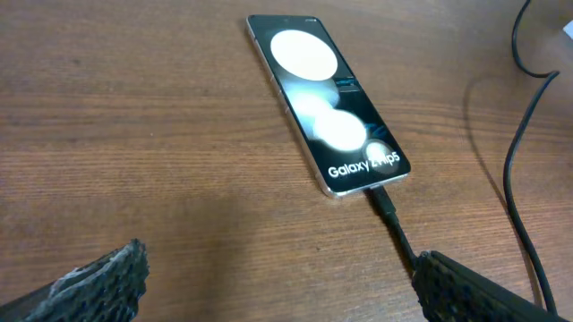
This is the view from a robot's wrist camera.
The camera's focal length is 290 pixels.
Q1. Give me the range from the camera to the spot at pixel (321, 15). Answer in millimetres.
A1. The spot at pixel (321, 15) sits about 283 millimetres away.

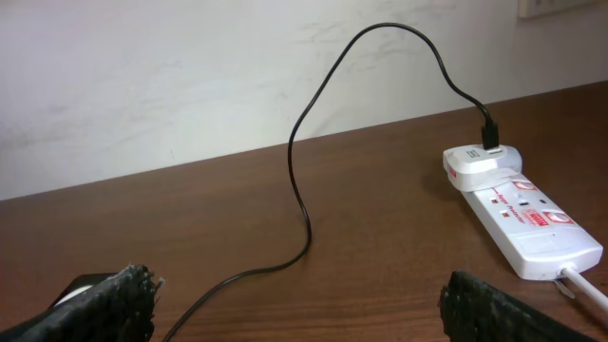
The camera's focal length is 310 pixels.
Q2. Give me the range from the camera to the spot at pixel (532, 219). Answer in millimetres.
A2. The spot at pixel (532, 219) sits about 280 millimetres away.

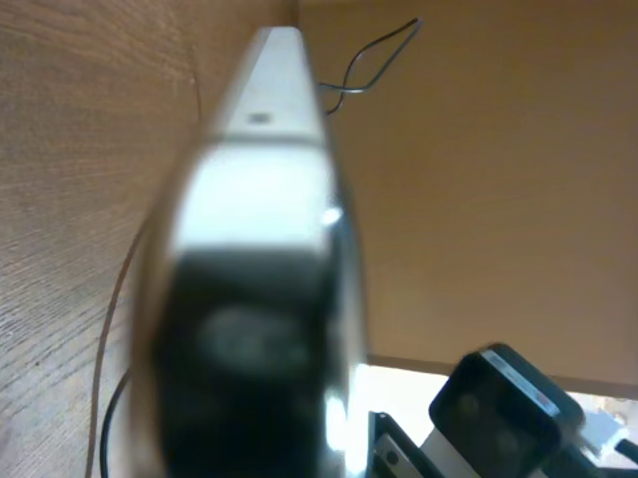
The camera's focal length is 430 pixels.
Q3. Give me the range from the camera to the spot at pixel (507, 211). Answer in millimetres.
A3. The spot at pixel (507, 211) sits about 903 millimetres away.

